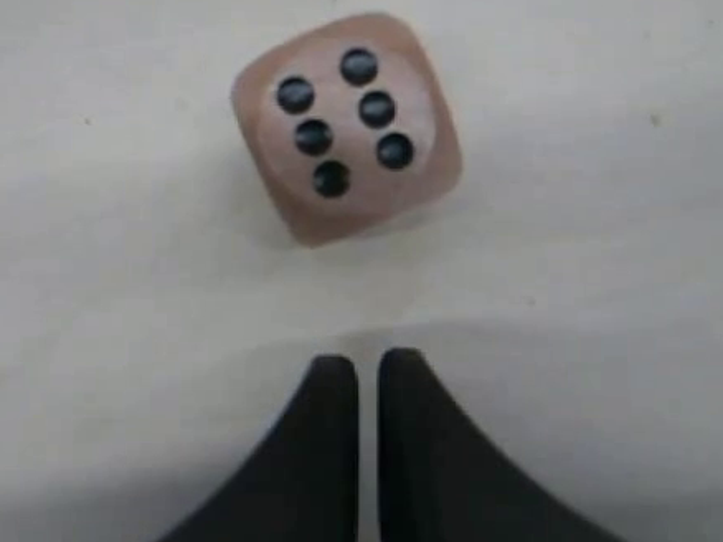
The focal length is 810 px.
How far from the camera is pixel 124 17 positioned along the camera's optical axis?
0.140m

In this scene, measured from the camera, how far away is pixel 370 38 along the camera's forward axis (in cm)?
11.7

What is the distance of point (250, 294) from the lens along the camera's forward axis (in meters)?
0.145

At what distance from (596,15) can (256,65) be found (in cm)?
6.3

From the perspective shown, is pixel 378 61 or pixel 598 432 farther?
pixel 598 432

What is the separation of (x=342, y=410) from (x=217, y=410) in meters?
0.056

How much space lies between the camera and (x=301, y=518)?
7.4 centimetres

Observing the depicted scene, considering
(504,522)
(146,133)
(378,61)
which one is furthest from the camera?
(146,133)

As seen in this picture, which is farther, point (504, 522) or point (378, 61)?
point (378, 61)

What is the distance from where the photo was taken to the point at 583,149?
144 mm

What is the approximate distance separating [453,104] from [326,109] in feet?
0.115

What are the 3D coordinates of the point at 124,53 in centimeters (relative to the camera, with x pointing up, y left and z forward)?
(3.8, 4.2, 14.0)

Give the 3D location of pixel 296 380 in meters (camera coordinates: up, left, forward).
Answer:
(-0.020, 0.012, 0.147)

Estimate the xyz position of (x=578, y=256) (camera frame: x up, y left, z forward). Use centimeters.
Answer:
(0.3, -3.8, 14.5)

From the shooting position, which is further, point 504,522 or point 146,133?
point 146,133

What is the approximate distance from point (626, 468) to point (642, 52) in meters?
0.073

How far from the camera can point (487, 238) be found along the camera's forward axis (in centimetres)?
14.5

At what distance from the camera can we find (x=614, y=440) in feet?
0.487

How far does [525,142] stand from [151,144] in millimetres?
66

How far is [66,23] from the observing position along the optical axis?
0.458 ft

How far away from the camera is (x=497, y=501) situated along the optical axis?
7.7 cm

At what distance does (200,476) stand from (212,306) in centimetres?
3.0

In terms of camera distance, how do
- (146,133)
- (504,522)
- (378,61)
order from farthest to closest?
(146,133) → (378,61) → (504,522)
